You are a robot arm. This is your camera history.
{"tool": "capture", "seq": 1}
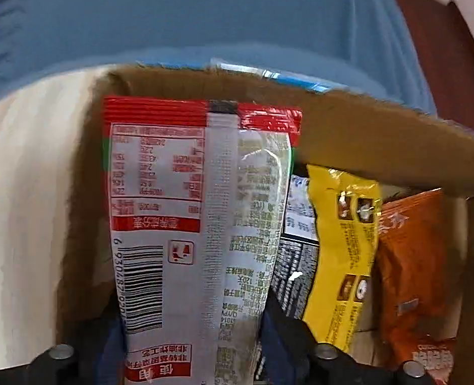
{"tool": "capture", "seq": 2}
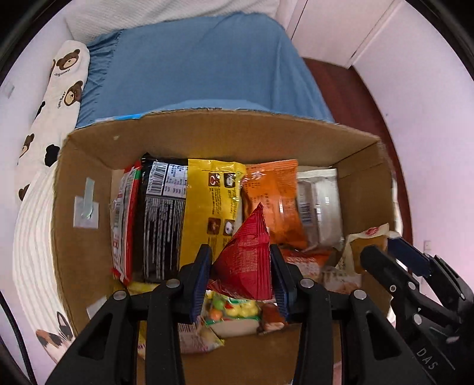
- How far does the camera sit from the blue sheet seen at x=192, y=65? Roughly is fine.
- 25 inches.
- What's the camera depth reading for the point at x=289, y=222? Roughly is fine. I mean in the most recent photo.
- 8 inches.
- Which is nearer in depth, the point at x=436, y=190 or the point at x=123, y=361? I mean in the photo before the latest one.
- The point at x=123, y=361.
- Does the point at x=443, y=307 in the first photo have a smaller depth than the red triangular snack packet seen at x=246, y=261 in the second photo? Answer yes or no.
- No.
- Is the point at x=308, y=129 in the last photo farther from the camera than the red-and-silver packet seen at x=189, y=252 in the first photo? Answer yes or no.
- Yes.
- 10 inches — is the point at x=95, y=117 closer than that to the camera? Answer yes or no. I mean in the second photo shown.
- No.
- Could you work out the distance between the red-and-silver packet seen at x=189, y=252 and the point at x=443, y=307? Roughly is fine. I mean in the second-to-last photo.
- 8 inches.
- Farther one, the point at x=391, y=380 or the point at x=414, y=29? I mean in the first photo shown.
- The point at x=414, y=29.
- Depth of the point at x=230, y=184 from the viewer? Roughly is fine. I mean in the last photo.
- 8 inches.
